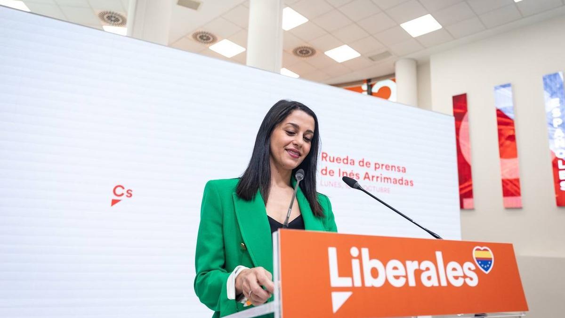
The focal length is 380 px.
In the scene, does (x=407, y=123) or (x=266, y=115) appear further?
(x=407, y=123)

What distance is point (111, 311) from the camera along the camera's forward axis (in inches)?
75.9

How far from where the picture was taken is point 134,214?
2039mm

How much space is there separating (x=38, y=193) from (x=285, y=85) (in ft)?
5.04

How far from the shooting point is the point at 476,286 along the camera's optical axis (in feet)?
2.81

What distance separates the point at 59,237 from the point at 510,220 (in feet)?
16.1

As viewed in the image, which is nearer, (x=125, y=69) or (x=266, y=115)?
(x=266, y=115)

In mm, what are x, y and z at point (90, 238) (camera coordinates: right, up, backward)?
(-972, -401, -1937)

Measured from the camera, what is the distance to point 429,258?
815mm

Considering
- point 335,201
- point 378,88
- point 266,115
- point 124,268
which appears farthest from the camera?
point 378,88

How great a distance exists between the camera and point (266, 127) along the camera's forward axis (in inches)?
51.1

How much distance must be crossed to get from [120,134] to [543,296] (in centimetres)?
471

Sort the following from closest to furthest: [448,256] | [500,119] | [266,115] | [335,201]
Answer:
[448,256] < [266,115] < [335,201] < [500,119]

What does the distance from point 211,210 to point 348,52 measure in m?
5.39

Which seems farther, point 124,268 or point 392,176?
point 392,176

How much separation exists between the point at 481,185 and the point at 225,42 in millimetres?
4232

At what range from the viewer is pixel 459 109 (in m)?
5.45

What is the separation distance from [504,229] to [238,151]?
403cm

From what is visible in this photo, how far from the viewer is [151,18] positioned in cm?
351

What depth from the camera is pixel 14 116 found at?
1.88m

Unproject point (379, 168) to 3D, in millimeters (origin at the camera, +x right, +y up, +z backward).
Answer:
(711, -69, -2793)

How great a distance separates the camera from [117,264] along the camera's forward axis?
197cm

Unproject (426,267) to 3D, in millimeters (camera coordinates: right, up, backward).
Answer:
(303, -229, -804)
